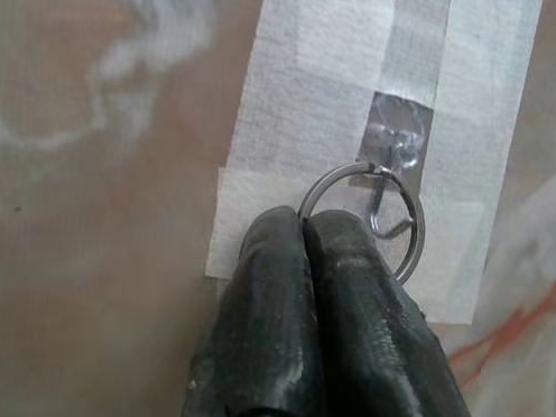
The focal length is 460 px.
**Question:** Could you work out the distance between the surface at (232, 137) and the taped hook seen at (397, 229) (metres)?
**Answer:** 0.066 m

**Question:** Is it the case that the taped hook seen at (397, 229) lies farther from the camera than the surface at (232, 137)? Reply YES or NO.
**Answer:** YES

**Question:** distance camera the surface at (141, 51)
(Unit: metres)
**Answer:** 0.090 m

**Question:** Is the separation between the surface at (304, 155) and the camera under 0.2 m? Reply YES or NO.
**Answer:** YES

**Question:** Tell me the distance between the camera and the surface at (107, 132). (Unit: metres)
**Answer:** 0.090 m

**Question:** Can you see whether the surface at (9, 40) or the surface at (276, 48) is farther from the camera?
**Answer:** the surface at (276, 48)

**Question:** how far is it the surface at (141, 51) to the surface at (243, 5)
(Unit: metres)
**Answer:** 0.024 m

